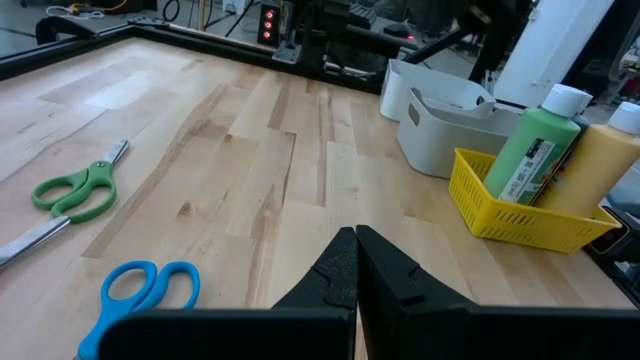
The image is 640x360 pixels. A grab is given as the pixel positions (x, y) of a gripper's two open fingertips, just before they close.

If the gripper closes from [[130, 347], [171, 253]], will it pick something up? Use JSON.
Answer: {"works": false, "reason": "slips"}

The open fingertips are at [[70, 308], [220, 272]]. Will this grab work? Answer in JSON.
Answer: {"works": true}

